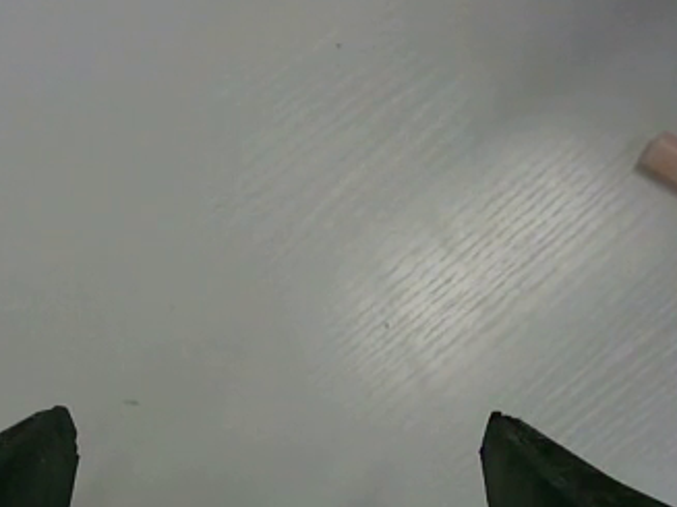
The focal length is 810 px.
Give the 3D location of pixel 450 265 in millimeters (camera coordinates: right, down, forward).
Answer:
(37, 5, 273)

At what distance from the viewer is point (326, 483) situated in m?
0.257

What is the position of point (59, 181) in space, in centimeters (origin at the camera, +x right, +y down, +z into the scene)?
(-9.5, -2.4, 27.6)

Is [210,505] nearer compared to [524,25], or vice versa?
[210,505]

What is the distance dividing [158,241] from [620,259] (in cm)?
15.5

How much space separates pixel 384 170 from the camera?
0.279 m

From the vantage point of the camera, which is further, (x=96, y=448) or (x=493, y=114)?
(x=493, y=114)

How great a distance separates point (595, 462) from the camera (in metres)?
0.261

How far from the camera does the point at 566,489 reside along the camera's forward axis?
4.01 inches

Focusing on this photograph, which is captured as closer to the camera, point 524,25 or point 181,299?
point 181,299

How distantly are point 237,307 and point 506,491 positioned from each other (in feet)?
0.496

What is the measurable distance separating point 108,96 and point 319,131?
7.4 cm

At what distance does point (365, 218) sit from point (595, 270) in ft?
0.258

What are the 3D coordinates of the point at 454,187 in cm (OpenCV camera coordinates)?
(3.9, -2.2, 27.9)

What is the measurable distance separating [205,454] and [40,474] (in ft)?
0.436

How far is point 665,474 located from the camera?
0.853 feet

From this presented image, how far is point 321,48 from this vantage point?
28.8 centimetres

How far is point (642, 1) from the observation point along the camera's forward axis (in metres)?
0.294

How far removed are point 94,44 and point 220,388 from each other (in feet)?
0.418

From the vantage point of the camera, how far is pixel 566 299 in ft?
0.891

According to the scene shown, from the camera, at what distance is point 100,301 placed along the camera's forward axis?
0.878 feet
